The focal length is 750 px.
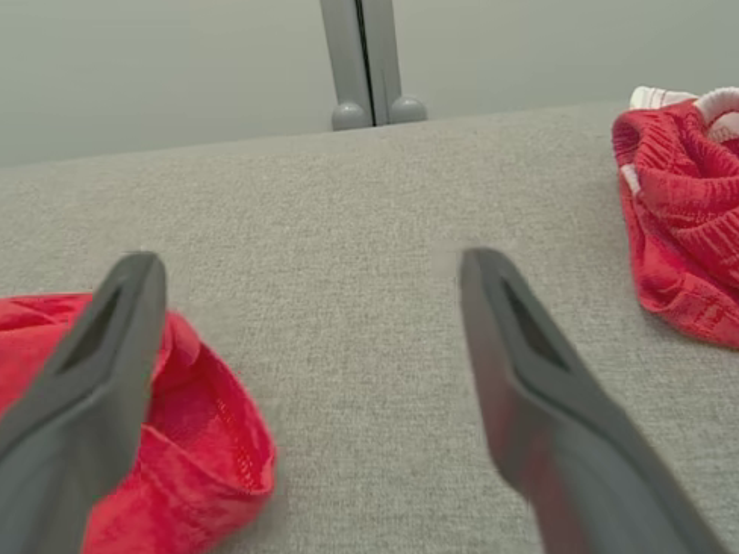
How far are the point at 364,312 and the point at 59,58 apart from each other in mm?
666

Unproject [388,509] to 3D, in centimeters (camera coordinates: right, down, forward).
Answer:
(0.6, 7.2, 24.3)

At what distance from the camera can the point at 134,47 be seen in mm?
803

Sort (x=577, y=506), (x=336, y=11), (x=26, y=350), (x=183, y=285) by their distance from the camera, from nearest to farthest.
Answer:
1. (x=577, y=506)
2. (x=26, y=350)
3. (x=183, y=285)
4. (x=336, y=11)

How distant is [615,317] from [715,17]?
0.59 m

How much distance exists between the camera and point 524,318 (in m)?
0.10

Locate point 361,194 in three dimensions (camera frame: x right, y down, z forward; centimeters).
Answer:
(-0.4, -4.4, 40.1)

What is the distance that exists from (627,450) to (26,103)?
91.1cm

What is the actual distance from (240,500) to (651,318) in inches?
6.65

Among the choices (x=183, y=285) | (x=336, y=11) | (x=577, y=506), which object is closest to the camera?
(x=577, y=506)

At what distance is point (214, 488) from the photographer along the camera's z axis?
0.22m

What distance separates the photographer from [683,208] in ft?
0.94

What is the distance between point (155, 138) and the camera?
0.87 meters

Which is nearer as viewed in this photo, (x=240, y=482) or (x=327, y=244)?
(x=240, y=482)

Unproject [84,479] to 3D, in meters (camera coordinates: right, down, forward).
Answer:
(-0.030, 0.021, 0.078)

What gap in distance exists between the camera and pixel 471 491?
0.24 m

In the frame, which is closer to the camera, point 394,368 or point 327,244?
point 394,368

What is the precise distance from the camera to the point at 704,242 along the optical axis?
27.9 cm

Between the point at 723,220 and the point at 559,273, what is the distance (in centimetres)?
6.9

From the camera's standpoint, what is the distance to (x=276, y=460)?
261 mm

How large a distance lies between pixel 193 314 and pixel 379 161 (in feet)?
0.53

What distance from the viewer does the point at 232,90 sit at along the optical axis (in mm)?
830

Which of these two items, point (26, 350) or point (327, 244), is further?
point (327, 244)
